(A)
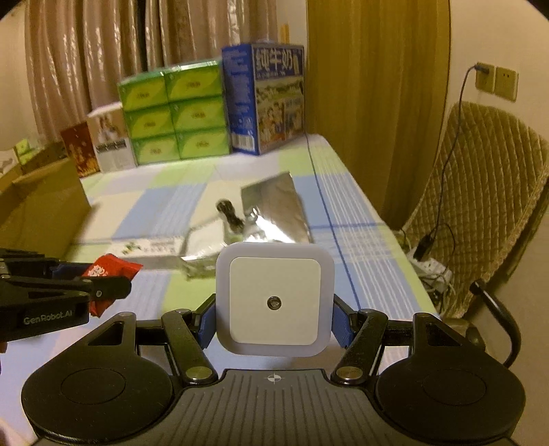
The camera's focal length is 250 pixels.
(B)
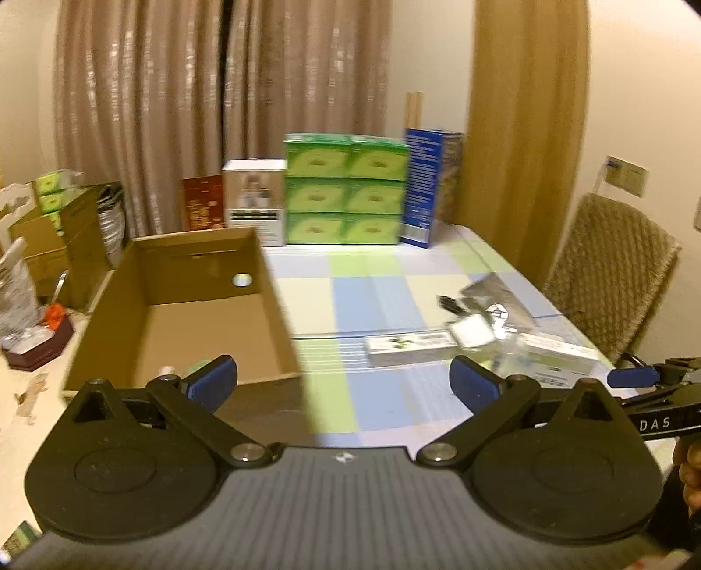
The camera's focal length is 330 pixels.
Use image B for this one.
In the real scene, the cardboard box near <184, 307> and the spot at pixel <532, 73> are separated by 111.6 centimetres, point to point.
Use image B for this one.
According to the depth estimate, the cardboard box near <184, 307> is 50.9 centimetres from the camera.
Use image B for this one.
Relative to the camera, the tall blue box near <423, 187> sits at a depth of 71.9 centimetres.
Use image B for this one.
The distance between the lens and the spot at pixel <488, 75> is 73.9 centimetres.
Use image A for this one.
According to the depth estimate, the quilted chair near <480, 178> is 50.3 centimetres from the camera.
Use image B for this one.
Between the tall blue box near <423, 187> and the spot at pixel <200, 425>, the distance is 72.8 centimetres.
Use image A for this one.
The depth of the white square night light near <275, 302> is 11.0 centimetres.
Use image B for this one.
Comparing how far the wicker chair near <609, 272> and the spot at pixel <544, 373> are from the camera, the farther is the wicker chair near <609, 272>.
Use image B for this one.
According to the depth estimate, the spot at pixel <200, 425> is 6.8 centimetres from the camera.
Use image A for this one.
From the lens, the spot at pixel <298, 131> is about 70.5 centimetres away.
